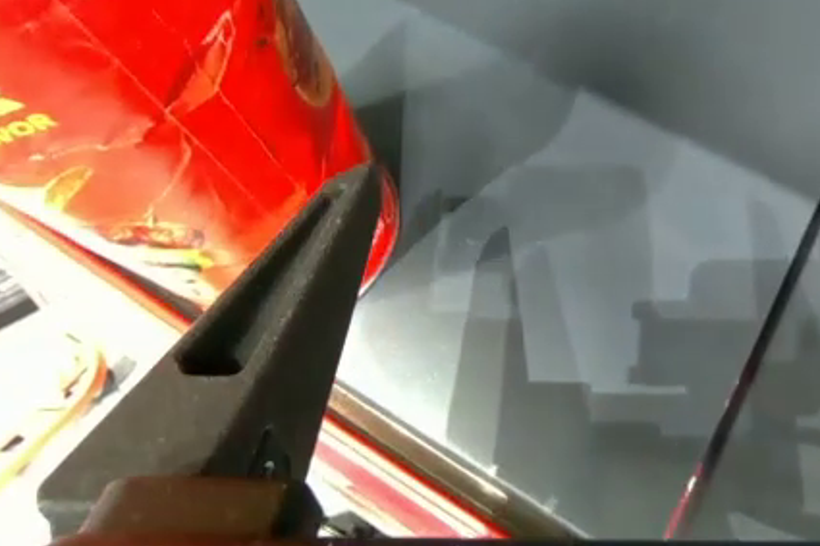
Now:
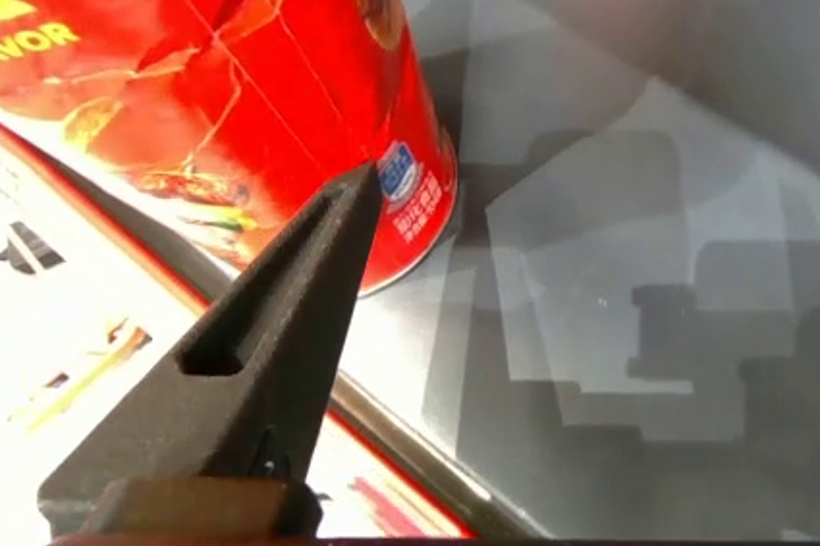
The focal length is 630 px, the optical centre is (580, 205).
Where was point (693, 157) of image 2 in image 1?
[631, 167]
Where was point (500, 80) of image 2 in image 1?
[436, 110]
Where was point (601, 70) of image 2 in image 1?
[534, 91]
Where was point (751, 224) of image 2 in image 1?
[692, 227]
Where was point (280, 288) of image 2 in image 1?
on the gripper
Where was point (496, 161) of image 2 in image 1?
[439, 190]
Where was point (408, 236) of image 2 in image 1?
hidden
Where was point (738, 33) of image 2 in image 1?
[664, 44]
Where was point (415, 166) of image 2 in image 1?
hidden
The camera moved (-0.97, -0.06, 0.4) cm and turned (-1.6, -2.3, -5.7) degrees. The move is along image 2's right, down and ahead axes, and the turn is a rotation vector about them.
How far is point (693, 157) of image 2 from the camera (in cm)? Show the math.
In image 1: (631, 167)
Lens distortion: small
Without the rotation = (631, 167) rotated by (1.6, 2.3, 5.7) degrees = (661, 156)
Disparity in x = 661 - 693 = -32 px
Pixels from centre = 661 - 580 = 81 px
Depth = (focal length · move right - pixels from centre · move ahead) / disparity = (630 · (-0.97) - 81 · 0.4) / (-32) = (-611.1 - 32.4) / (-32) = -643.5 / (-32) = 20.1 cm
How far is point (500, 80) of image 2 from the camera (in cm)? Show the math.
In image 1: (436, 110)
Lens distortion: small
Without the rotation = (436, 110) rotated by (1.6, 2.3, 5.7) degrees = (473, 80)
Disparity in x = 473 - 500 = -27 px
Pixels from centre = 473 - 580 = -107 px
Depth = (focal length · move right - pixels from centre · move ahead) / disparity = (630 · (-0.97) - (-107) · 0.4) / (-27) = (-611.1 - (-42.8)) / (-27) = -568.3 / (-27) = 21.0 cm
